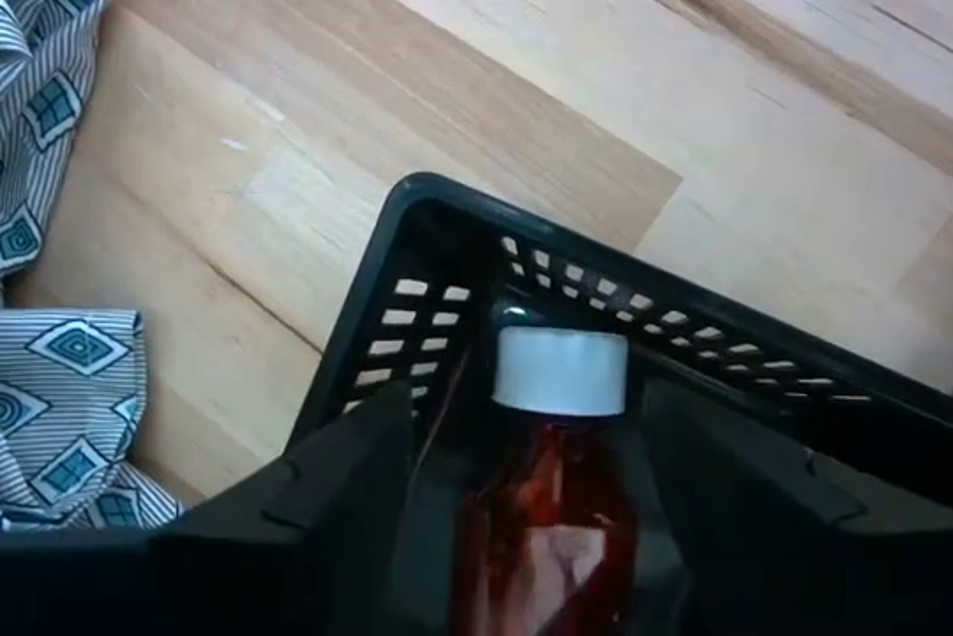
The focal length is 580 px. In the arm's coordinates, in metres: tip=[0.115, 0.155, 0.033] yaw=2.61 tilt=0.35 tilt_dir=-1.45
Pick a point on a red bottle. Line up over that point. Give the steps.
Red bottle: at (546, 477)
Where the gripper would land: (551, 396)
Error right in the picture ≈ 0.000 m
Error up in the picture ≈ -0.015 m
Picture right, in the arm's axes = (cos(yaw), sin(yaw)) = (cos(2.61), sin(2.61)) = (-0.862, 0.507)
Picture up, in the arm's axes = (-sin(yaw), cos(yaw)) = (-0.507, -0.862)
Move = error right * picture right + error up * picture up = 0.000 * (-0.862, 0.507) + (-0.015) * (-0.507, -0.862) = (0.008, 0.013) m
Target = tip + move = (0.115, 0.155) + (0.008, 0.013) = (0.123, 0.168) m
Length of the move = sqrt(0.008^2 + 0.013^2) = 0.015 m
Lined up already (within 0.02 m)? 0.015 < 0.02, so yes
